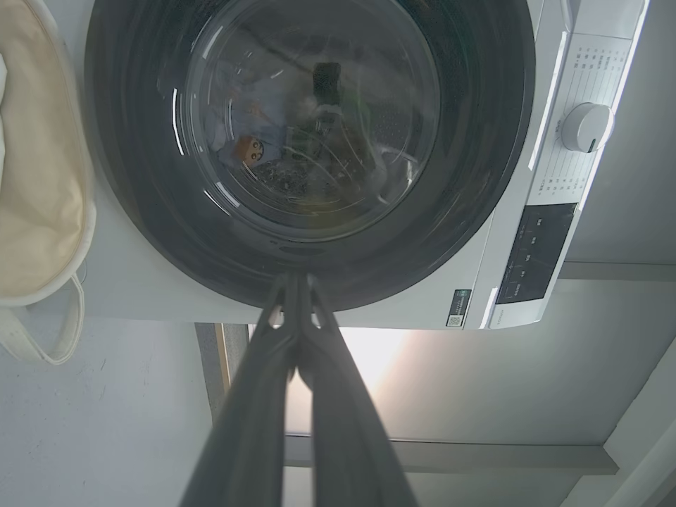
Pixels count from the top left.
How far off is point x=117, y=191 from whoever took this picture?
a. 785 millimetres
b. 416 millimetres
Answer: b
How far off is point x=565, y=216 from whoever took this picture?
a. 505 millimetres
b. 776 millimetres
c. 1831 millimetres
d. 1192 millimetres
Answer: a
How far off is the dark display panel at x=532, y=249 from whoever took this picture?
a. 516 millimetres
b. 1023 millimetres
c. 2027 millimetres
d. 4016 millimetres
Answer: a
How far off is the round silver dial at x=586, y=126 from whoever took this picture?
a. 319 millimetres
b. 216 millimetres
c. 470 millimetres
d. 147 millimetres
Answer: c
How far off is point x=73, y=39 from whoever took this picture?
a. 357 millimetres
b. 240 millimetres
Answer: a
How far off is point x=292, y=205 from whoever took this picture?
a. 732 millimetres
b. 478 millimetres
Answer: b
